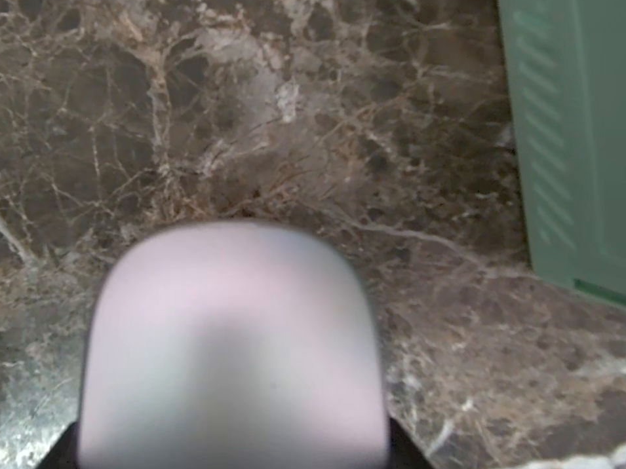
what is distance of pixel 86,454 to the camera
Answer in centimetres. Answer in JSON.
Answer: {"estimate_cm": 7.5}
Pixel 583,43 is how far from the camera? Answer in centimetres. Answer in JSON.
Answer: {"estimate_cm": 11.5}
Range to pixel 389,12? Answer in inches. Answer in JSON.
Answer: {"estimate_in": 5.2}
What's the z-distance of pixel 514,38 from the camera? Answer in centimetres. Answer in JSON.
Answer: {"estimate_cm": 13.5}
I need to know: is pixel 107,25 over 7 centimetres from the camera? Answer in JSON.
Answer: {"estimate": true}
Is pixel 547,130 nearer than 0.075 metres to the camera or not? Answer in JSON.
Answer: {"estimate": false}
